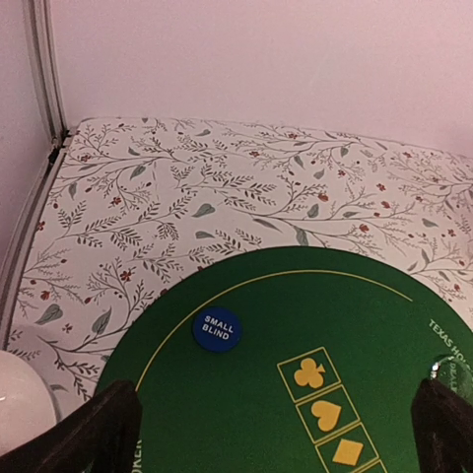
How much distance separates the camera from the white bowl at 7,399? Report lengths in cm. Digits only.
20.6
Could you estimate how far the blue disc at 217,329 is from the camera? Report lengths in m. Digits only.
0.324
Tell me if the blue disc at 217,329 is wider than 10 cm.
no
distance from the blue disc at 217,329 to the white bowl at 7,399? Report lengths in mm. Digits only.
221
